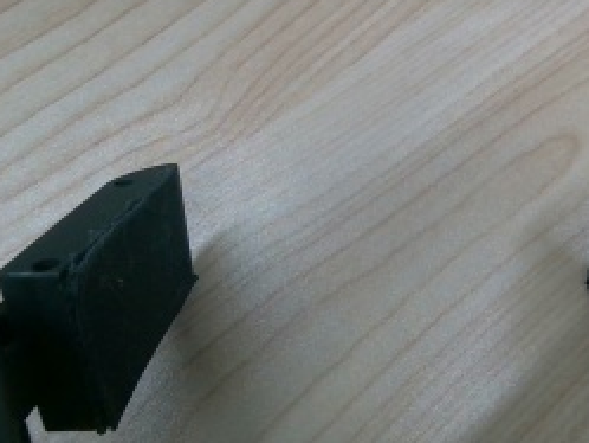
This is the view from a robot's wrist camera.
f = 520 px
Input: What's farther from the viewpoint: the spot at column 502, row 325 or the spot at column 337, row 88?
Output: The spot at column 337, row 88.
Input: For this image, determine the depth of the spot at column 464, row 403. Give it in metres. Roughly is fine.
Output: 0.09 metres.
Input: Can you tell if the spot at column 450, row 195 is more than 0.2 metres away from the camera? Return a boolean.
Output: False
Input: What's the depth of the spot at column 169, row 228 in this frame (metres)? Roughly is fine.
Output: 0.09 metres.
Input: the depth at the spot at column 382, row 420 (metres)? Roughly is fine.
Output: 0.09 metres.
Input: What's the length of the vector from the spot at column 337, row 88 to the spot at column 169, row 228 (metres)? Roughly is fine.
Output: 0.05 metres.
Input: Along the viewing direction, how far away is the spot at column 303, row 275 (metres)? Roughly is fine.
Output: 0.10 metres.
